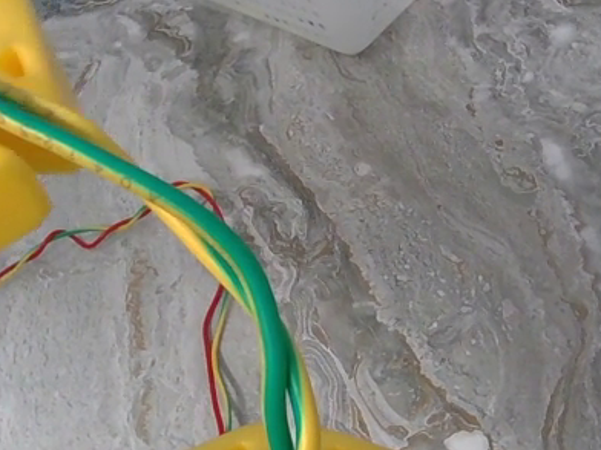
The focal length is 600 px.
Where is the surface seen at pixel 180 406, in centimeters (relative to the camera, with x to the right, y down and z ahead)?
(-6.5, 9.8, 31.8)

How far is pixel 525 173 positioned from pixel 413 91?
0.326 feet

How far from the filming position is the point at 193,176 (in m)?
0.409

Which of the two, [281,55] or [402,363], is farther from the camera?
[281,55]

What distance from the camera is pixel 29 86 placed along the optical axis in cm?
9.5

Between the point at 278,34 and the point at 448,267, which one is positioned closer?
the point at 448,267

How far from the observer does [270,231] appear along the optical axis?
370 mm

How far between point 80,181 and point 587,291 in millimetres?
336

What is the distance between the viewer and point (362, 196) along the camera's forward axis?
371 mm

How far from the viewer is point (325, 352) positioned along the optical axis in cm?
31.8

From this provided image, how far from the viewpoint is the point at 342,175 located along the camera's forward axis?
1.257 ft

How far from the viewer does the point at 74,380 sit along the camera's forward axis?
13.38 inches

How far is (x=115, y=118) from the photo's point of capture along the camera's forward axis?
460mm

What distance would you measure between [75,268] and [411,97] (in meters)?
0.251

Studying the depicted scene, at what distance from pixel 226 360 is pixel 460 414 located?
0.125m

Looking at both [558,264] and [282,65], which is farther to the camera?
[282,65]

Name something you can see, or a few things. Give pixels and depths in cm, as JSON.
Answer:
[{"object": "table", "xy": [526, 215], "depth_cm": 34.1}]

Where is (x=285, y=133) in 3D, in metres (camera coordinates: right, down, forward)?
(-0.010, -0.063, 0.414)
